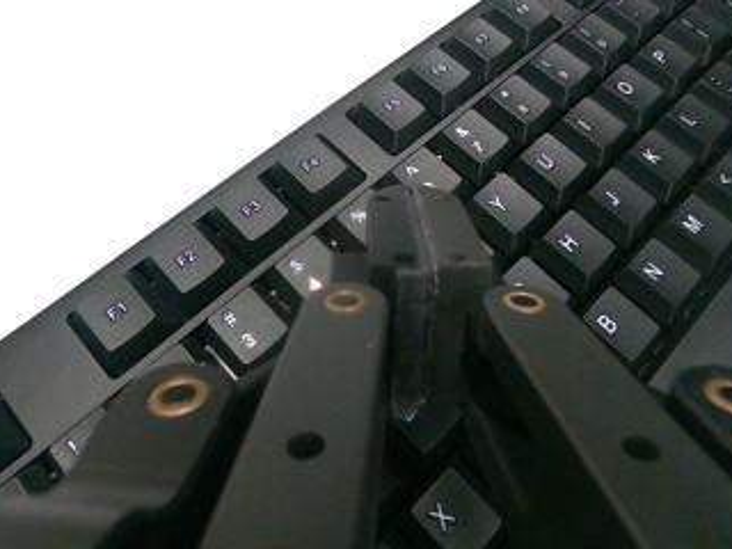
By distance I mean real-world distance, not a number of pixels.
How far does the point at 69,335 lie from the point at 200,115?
3.19 inches

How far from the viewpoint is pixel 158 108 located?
159mm

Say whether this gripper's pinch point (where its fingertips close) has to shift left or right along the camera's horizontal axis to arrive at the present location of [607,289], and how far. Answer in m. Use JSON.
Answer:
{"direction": "right", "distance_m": 0.050}

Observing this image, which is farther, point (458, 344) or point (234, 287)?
point (234, 287)

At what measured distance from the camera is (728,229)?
12.2 cm

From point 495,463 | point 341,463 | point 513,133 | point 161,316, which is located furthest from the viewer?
point 513,133

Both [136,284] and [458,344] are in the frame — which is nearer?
[458,344]

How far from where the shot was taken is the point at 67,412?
10.2 centimetres

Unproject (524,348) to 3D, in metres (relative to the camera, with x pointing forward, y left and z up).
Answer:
(0.066, -0.021, -0.010)

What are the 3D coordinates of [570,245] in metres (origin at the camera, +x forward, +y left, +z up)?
(0.118, -0.049, 0.007)

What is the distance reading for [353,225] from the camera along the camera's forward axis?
4.62 inches

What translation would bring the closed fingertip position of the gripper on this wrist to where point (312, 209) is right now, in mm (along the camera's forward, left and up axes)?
(14, 19, 11)

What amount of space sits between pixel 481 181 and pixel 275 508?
0.328ft

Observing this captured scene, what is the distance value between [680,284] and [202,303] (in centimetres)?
11.1

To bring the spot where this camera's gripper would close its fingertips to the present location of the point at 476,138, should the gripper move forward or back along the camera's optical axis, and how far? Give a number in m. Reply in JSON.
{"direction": "forward", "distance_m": 0.021}

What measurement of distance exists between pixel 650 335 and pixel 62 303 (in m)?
0.13

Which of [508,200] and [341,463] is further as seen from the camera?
[508,200]

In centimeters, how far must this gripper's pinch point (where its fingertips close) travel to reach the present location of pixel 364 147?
3.7

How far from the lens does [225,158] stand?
15.1cm

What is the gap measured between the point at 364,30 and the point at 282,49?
30 mm

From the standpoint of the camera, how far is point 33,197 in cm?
14.4

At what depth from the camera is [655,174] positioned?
0.418ft

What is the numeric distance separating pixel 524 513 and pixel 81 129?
0.527 feet

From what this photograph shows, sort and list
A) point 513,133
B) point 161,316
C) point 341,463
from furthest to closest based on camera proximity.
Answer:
point 513,133
point 161,316
point 341,463

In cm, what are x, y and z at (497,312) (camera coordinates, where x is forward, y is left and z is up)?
(7.4, -2.0, -0.6)

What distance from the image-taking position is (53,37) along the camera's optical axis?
0.17 meters

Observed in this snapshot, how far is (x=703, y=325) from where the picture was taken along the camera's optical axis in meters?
0.11
